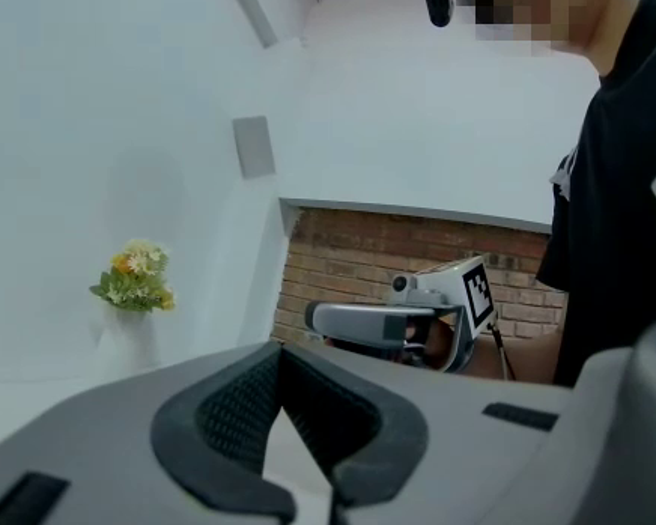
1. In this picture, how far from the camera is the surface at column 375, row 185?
Approximately 76.0 cm.
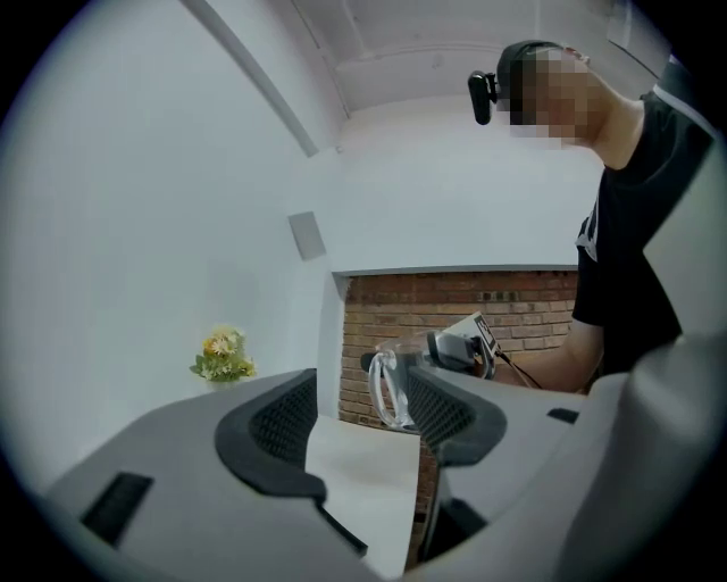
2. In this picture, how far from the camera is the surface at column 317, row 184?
Approximately 74.5 cm.
